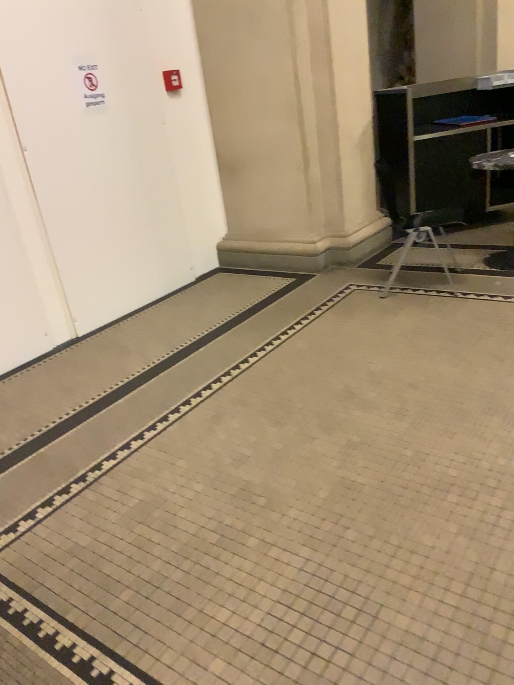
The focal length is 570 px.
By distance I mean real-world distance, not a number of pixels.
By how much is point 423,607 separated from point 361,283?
272 centimetres

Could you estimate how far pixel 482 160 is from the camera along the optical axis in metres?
4.60

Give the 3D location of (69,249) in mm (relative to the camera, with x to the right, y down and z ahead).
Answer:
(-1218, -564, 3717)

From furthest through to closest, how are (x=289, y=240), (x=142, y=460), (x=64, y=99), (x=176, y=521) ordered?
(x=289, y=240) → (x=64, y=99) → (x=142, y=460) → (x=176, y=521)

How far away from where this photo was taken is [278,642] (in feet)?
4.92

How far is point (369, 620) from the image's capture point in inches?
59.9

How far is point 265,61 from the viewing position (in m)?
4.08

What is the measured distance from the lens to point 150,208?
13.9ft

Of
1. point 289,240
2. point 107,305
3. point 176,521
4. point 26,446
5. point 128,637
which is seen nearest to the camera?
point 128,637

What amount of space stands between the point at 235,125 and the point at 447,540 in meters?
3.59

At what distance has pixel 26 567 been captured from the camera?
6.19ft

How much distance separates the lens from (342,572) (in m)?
1.68

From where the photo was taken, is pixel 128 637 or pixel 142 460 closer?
pixel 128 637

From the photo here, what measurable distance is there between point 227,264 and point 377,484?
312cm

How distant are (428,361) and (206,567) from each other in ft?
5.12

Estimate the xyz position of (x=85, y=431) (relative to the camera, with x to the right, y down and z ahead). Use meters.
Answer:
(-0.80, 0.45, 2.67)

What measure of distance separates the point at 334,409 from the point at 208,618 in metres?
1.15

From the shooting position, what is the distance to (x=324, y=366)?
2924 millimetres

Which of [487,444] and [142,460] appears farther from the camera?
[142,460]

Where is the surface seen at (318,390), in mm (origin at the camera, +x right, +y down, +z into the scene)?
(299, 265, 2703)

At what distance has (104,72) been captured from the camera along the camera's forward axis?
3766 mm

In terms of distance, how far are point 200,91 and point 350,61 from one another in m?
1.18
